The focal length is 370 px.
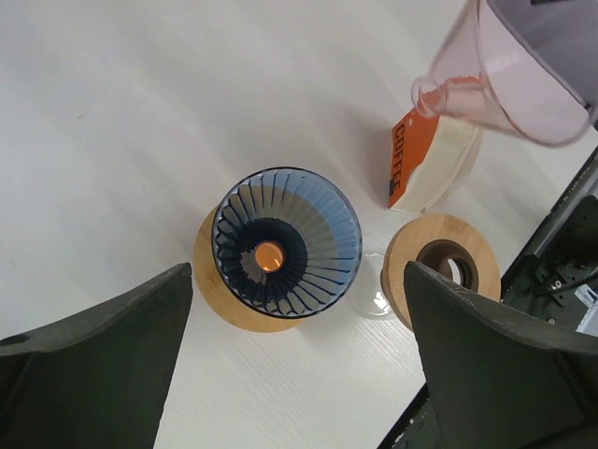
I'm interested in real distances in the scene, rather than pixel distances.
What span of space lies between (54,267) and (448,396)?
41.5cm

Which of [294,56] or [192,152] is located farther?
[294,56]

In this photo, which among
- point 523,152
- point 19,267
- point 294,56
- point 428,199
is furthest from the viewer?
point 523,152

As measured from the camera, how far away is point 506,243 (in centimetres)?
54.5

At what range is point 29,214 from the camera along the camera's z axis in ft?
1.281

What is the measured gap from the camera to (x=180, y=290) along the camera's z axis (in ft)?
0.442

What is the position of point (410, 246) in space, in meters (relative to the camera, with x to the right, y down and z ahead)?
(0.100, 0.018, 0.337)

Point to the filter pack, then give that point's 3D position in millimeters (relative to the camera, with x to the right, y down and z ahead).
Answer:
[408, 159], at (138, -88, 472)

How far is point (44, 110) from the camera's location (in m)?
0.418

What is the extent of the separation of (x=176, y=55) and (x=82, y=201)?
22.3cm

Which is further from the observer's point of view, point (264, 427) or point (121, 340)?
point (264, 427)

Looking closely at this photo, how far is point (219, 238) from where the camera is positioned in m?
0.222

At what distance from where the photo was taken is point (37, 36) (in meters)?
0.435

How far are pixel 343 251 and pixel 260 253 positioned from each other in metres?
0.076

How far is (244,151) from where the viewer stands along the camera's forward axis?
470mm

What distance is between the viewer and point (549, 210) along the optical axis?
1.908ft

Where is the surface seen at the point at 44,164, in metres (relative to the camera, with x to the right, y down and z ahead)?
(-0.290, -0.071, 0.406)

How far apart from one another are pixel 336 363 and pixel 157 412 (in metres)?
0.353
